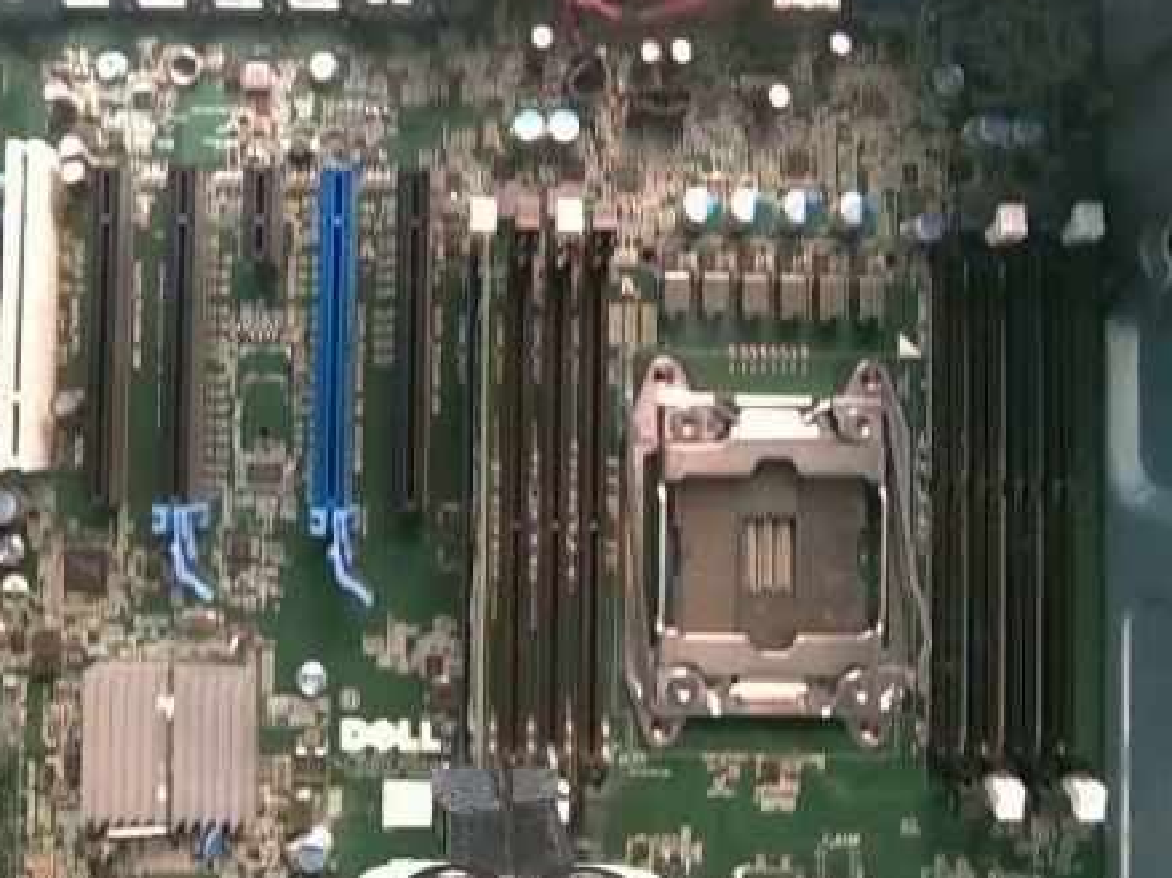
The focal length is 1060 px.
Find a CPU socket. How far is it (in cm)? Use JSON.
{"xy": [762, 596], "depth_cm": 27.8}
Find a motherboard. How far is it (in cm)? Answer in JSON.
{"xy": [532, 385], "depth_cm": 28.2}
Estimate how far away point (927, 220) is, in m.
0.28
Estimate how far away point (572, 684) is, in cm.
27.8
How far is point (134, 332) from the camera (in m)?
0.28
